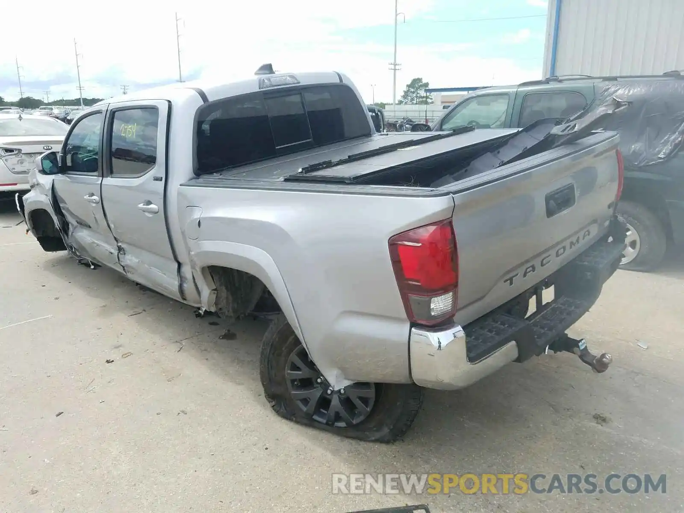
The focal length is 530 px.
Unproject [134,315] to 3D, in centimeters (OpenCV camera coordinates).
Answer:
(-187, 53, 477)

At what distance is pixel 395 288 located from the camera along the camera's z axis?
2201 millimetres

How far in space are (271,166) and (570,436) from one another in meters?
2.45

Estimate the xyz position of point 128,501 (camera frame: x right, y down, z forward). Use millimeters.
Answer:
(-1028, 1178, 2535)

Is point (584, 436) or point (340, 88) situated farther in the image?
point (340, 88)

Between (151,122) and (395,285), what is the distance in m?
2.34

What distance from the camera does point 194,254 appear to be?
10.6ft

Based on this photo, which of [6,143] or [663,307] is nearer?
[663,307]

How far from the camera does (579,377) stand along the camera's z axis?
137 inches

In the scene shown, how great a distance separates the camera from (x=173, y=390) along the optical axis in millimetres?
3504

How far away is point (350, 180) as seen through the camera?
246cm

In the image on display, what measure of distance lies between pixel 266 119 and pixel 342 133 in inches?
32.3

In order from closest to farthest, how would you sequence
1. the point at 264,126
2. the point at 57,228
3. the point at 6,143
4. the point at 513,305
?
the point at 513,305
the point at 264,126
the point at 57,228
the point at 6,143

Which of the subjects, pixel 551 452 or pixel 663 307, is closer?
pixel 551 452

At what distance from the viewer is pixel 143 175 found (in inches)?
143

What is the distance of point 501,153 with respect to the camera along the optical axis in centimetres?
326

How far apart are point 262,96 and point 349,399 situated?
7.21 ft

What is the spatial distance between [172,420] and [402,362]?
5.40 feet

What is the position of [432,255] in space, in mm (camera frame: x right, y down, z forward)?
(359, -4, 2094)

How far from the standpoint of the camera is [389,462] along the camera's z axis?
274 cm

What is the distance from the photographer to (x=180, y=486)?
103 inches

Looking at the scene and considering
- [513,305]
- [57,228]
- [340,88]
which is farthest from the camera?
[57,228]

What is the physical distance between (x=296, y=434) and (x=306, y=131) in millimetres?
2231
